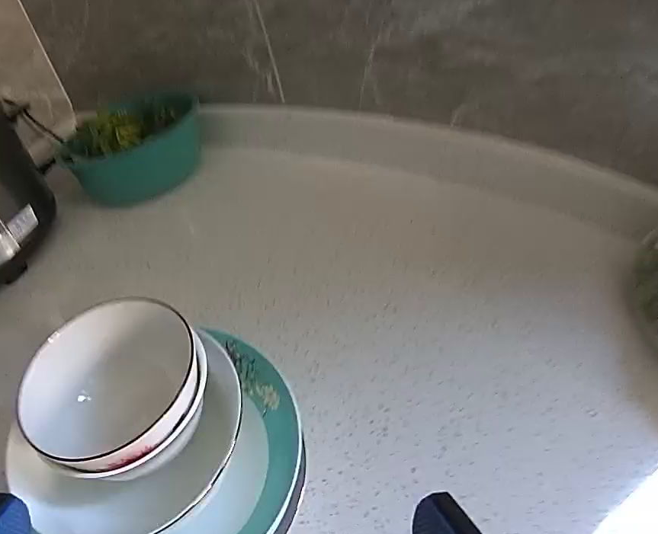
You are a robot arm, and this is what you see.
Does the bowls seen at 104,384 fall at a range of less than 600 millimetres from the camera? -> yes
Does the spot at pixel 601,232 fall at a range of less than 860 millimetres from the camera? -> yes
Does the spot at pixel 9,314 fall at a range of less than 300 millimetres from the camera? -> no
